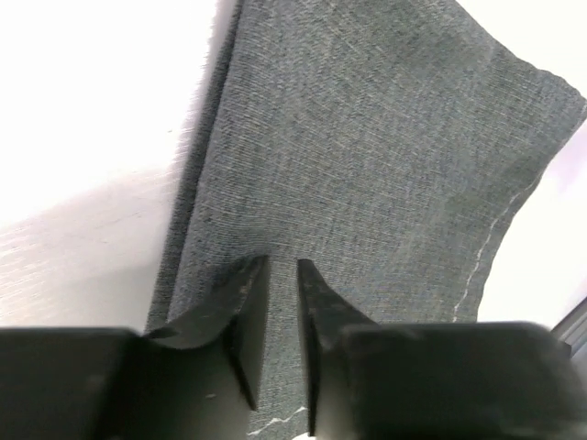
(1) Is the camera more than 0.4 metres away from the spot at 300,424?
1: Yes
2: No
Solution: 2
(2) Determine whether the spot at 492,41 or the spot at 546,49 is closer to the camera.
1: the spot at 492,41
2: the spot at 546,49
Solution: 1
(3) So how far away from us is the spot at 508,250 in this picture?
1: 0.18 metres
2: 0.30 metres
Solution: 2
(4) Give me the depth of the spot at 142,126.
1: 0.25 metres
2: 0.12 metres
Solution: 2
(5) Depth of the spot at 402,192 from the viewer?
1: 0.20 metres
2: 0.14 metres
3: 0.10 metres
Solution: 1
(6) What's the z-distance of the spot at 280,405 from the camera?
1: 0.20 metres
2: 0.11 metres
Solution: 1
